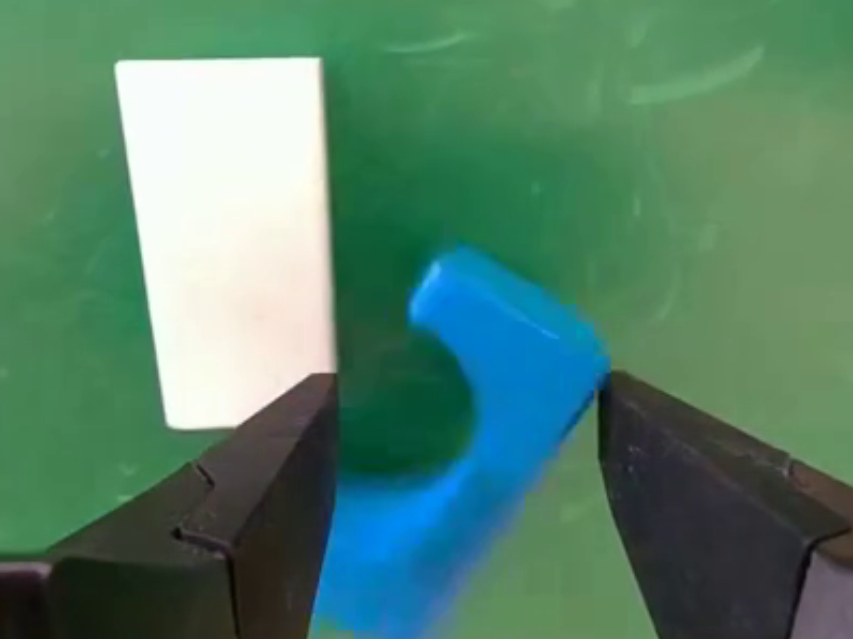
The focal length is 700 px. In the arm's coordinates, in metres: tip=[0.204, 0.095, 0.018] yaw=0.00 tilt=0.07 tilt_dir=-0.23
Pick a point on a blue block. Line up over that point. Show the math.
Blue block: at (487, 369)
Where the gripper would land: (482, 401)
Offset right in the image ≈ 0.000 m
Offset up in the image ≈ 0.005 m
Image right, in the arm's axes = (cos(yaw), sin(yaw)) = (cos(0.00), sin(0.00)) = (1.000, 0.000)
Image up, in the arm's axes = (-sin(yaw), cos(yaw)) = (0.000, 1.000)
Move = offset right × image right + offset up × image up = 0.000 × (1.000, 0.000) + 0.005 × (0.000, 1.000) = (0.000, 0.005) m
Target = tip + move = (0.204, 0.095) + (0.000, 0.005) = (0.204, 0.100) m
Distance to move = √(0.000² + 0.005²) = 0.005 m
Lined up before moving (within 0.02 m)? 0.005 < 0.02, so yes
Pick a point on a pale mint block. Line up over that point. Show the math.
Pale mint block: at (226, 232)
Where the gripper would land: (482, 401)
Offset right in the image ≈ -0.041 m
Offset up in the image ≈ 0.025 m
Image right, in the arm's axes = (cos(yaw), sin(yaw)) = (cos(0.00), sin(0.00)) = (1.000, 0.000)
Image up, in the arm's axes = (-sin(yaw), cos(yaw)) = (0.000, 1.000)
Move = offset right × image right + offset up × image up = -0.041 × (1.000, 0.000) + 0.025 × (0.000, 1.000) = (-0.041, 0.025) m
Target = tip + move = (0.204, 0.095) + (-0.041, 0.025) = (0.163, 0.120) m
Distance to move = √((-0.041)² + 0.025²) = 0.048 m
Lined up before moving (within 0.02 m)? 0.048 ≥ 0.02, so no
